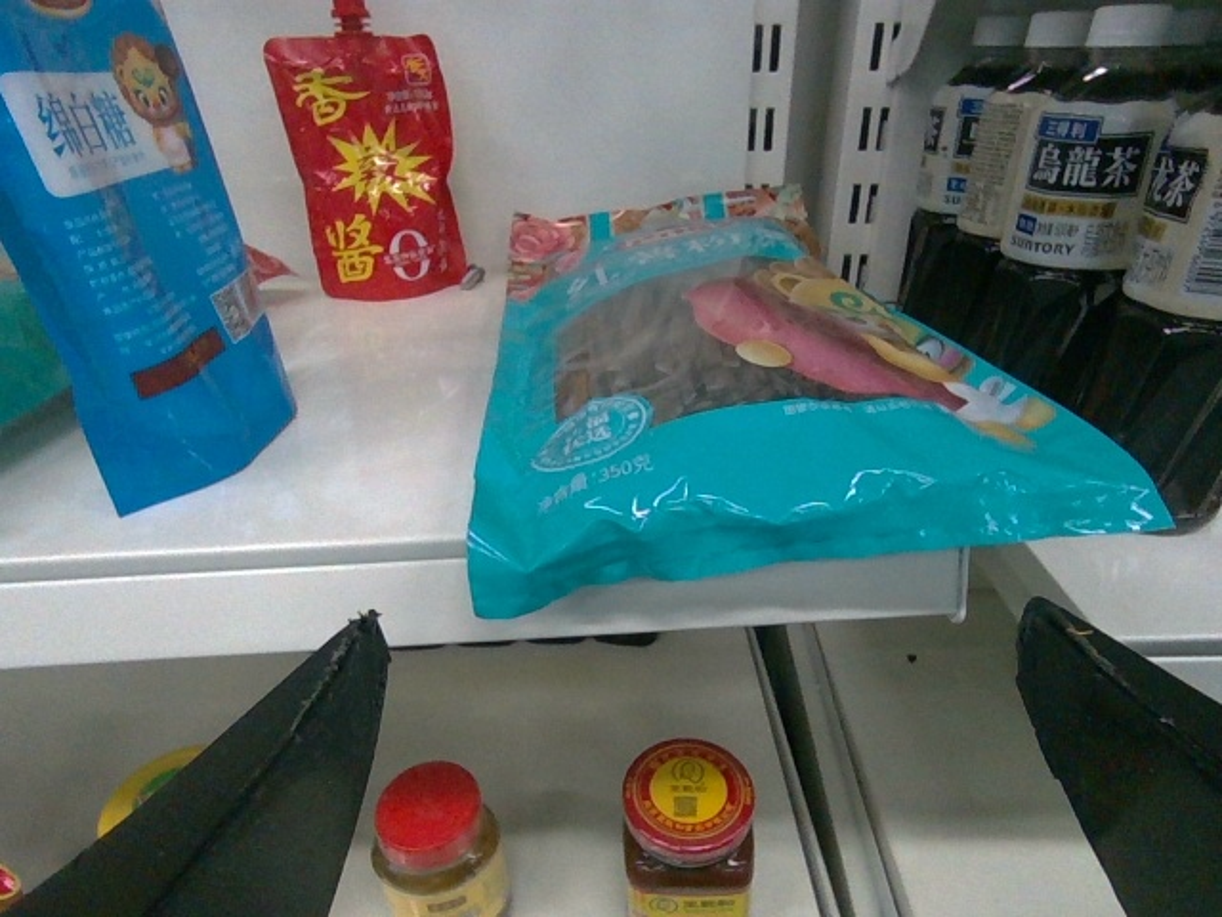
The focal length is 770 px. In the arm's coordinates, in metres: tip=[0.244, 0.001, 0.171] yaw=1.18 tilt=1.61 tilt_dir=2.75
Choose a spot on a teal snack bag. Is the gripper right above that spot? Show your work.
Teal snack bag: pixel (764, 440)
Going straight down, the gripper lands: below the image
Error right in the image ≈ 0.034 m
Error up in the image ≈ 0.132 m
Image right, in the arm's axes = (cos(yaw), sin(yaw)) = (cos(1.18), sin(1.18)) = (0.381, 0.925)
Image up, in the arm's axes = (-sin(yaw), cos(yaw)) = (-0.925, 0.381)
Move = error right * image right + error up * image up = 0.034 * (0.381, 0.925) + 0.132 * (-0.925, 0.381) = (-0.109, 0.082) m
Target = tip + move = (0.244, 0.001) + (-0.109, 0.082) = (0.135, 0.083) m
Length of the move = sqrt((-0.109)^2 + 0.082^2) = 0.136 m
Lined up (within 0.02 m)? 0.136 >= 0.02, so no
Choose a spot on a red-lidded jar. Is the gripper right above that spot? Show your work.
Red-lidded jar: pixel (442, 841)
Going straight down, the gripper lands: below the image
Error right in the image ≈ -0.103 m
Error up in the image ≈ 0.169 m
Image right, in the arm's axes = (cos(yaw), sin(yaw)) = (cos(1.18), sin(1.18)) = (0.381, 0.925)
Image up, in the arm's axes = (-sin(yaw), cos(yaw)) = (-0.925, 0.381)
Move = error right * image right + error up * image up = -0.103 * (0.381, 0.925) + 0.169 * (-0.925, 0.381) = (-0.196, -0.031) m
Target = tip + move = (0.244, 0.001) + (-0.196, -0.031) = (0.048, -0.030) m
Length of the move = sqrt((-0.196)^2 + (-0.031)^2) = 0.198 m
Lined up (within 0.02 m)? 0.198 >= 0.02, so no
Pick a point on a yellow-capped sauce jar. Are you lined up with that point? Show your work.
Yellow-capped sauce jar: pixel (688, 831)
Going straight down, the gripper lands: below the image
Error right in the image ≈ 0.020 m
Error up in the image ≈ 0.175 m
Image right, in the arm's axes = (cos(yaw), sin(yaw)) = (cos(1.18), sin(1.18)) = (0.381, 0.925)
Image up, in the arm's axes = (-sin(yaw), cos(yaw)) = (-0.925, 0.381)
Move = error right * image right + error up * image up = 0.020 * (0.381, 0.925) + 0.175 * (-0.925, 0.381) = (-0.154, 0.085) m
Target = tip + move = (0.244, 0.001) + (-0.154, 0.085) = (0.090, 0.086) m
Length of the move = sqrt((-0.154)^2 + 0.085^2) = 0.176 m
Lined up (within 0.02 m)? 0.176 >= 0.02, so no
